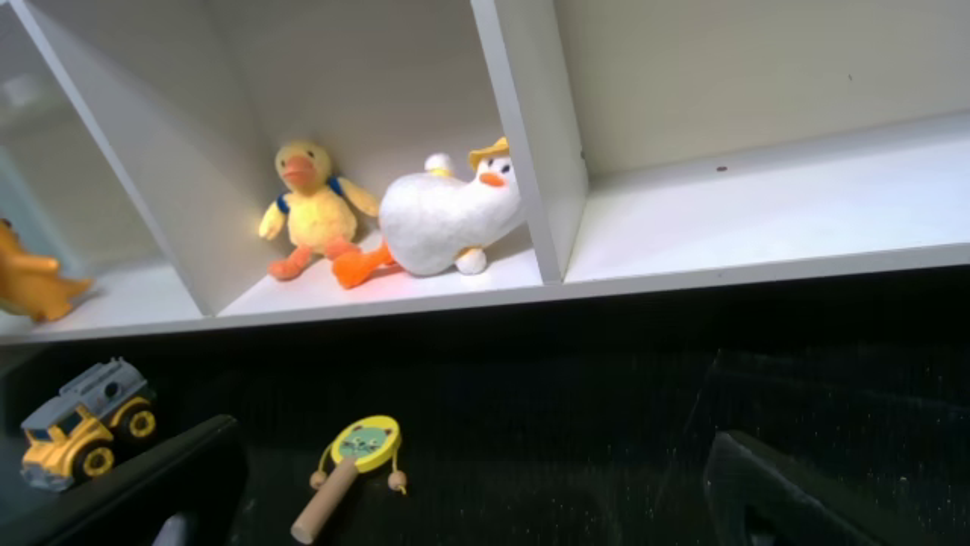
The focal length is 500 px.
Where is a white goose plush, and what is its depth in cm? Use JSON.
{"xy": [446, 214], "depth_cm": 34.9}
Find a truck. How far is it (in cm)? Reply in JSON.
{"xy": [99, 411], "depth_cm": 41.9}
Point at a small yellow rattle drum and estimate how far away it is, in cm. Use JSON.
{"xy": [366, 446], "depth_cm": 34.1}
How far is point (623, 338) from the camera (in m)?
0.390
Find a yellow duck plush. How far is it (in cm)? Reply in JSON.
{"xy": [322, 225], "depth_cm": 46.8}
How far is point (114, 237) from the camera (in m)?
0.680
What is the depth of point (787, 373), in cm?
31.3
